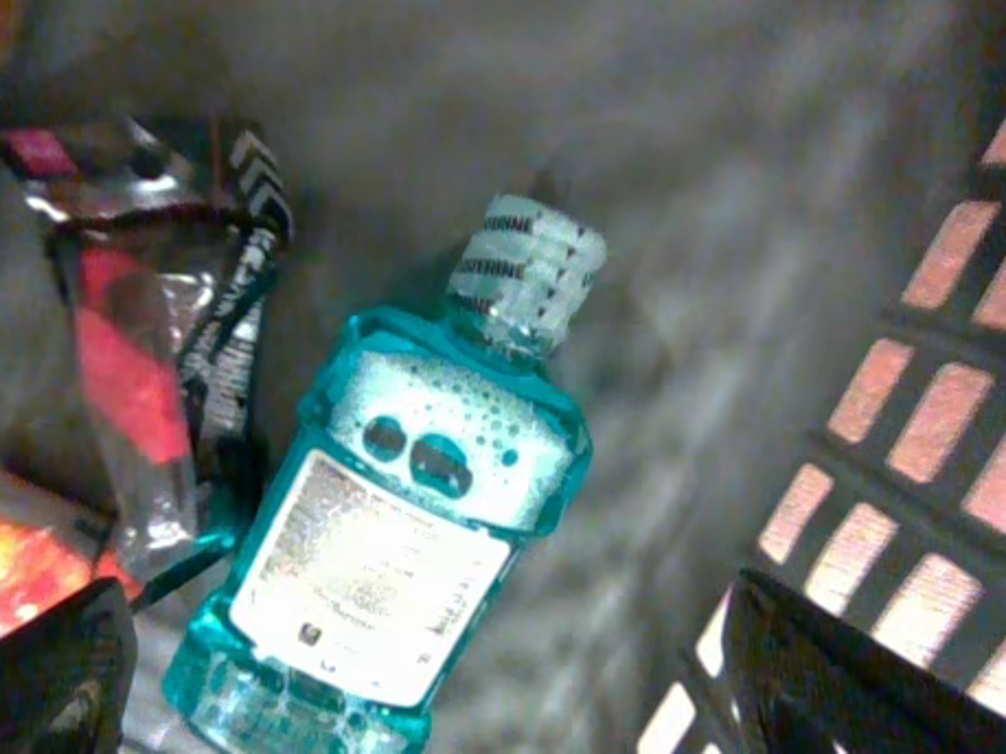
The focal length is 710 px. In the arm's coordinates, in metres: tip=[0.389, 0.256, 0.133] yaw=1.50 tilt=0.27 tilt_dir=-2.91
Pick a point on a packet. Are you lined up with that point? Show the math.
Packet: at (152, 191)
Where the gripper would land: (455, 440)
Offset right in the picture: about -0.077 m
Offset up in the picture: about 0.058 m
Picture right, in the arm's axes = (cos(yaw), sin(yaw)) = (cos(1.50), sin(1.50)) = (0.071, 0.997)
Picture up, in the arm's axes = (-sin(yaw), cos(yaw)) = (-0.997, 0.071)
Move = offset right * picture right + offset up * picture up = -0.077 * (0.071, 0.997) + 0.058 * (-0.997, 0.071) = (-0.063, -0.073) m
New position = tip + move = (0.389, 0.256) + (-0.063, -0.073) = (0.326, 0.183) m
Length of the move = sqrt((-0.063)^2 + (-0.073)^2) = 0.096 m
Lined up (within 0.02 m)? 0.096 >= 0.02, so no
